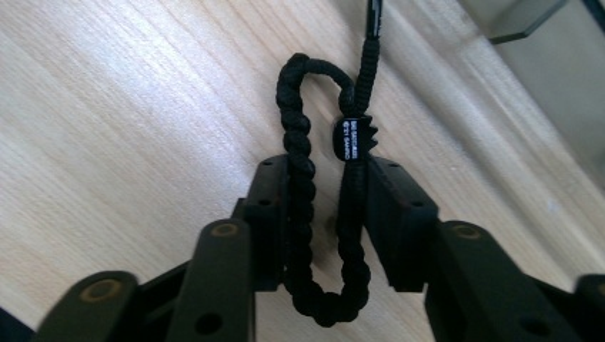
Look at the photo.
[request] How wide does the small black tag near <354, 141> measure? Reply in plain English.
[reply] The span of the small black tag near <354, 141> from edge to edge is 0.012 m.
